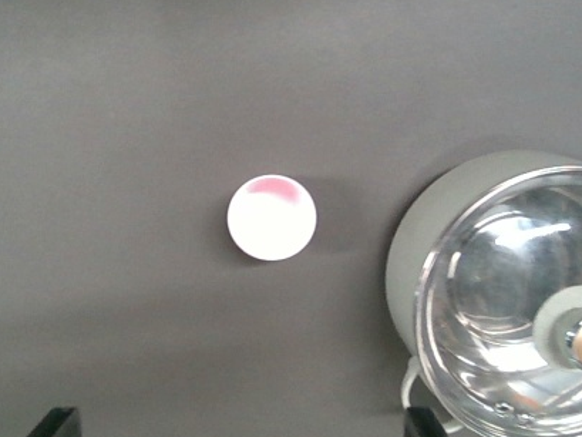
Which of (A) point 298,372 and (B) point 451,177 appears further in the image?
(A) point 298,372

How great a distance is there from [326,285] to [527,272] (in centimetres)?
19.8

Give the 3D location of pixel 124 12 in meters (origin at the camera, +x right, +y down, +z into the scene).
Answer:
(-0.162, -0.201, 0.533)

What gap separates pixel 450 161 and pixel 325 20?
0.189m

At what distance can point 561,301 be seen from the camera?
0.421 metres

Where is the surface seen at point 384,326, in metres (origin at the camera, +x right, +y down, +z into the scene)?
(0.101, 0.117, 0.598)

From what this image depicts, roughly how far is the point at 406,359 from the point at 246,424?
19.3 cm

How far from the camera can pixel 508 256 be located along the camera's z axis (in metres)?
0.539

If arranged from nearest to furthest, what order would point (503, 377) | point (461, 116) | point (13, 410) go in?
point (503, 377) < point (461, 116) < point (13, 410)

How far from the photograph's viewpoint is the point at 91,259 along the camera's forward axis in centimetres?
57.4

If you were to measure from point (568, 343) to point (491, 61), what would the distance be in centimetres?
28.8

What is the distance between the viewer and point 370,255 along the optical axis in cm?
58.4

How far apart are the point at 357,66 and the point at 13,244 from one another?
401 mm

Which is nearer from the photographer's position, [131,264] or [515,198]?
[515,198]

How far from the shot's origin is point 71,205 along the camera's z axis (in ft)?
1.849

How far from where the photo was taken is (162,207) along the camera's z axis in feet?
1.862

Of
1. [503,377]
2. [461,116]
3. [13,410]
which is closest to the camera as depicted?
[503,377]

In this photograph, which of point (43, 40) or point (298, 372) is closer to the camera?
point (43, 40)

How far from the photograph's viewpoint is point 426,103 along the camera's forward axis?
22.00 inches

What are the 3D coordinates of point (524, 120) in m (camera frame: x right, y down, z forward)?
(0.234, -0.098, 0.565)

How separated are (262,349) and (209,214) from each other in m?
0.159

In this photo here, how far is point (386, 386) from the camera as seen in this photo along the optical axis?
61.0 cm

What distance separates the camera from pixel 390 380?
0.609 m
